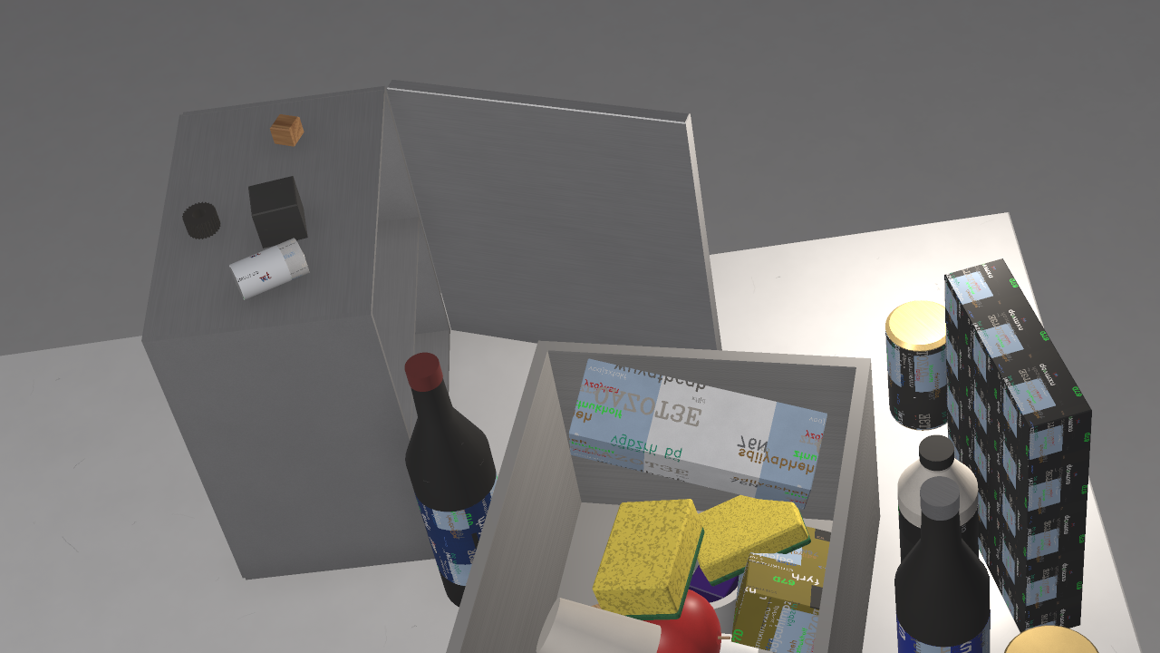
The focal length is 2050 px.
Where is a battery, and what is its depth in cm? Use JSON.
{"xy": [269, 268], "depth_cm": 176.0}
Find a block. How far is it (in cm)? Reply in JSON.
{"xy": [277, 211], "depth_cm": 179.3}
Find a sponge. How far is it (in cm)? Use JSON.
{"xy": [747, 534], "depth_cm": 178.3}
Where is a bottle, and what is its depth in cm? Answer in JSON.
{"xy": [942, 582], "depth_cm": 161.3}
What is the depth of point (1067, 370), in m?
1.652
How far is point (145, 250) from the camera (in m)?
3.710
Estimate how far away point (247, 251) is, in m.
1.821
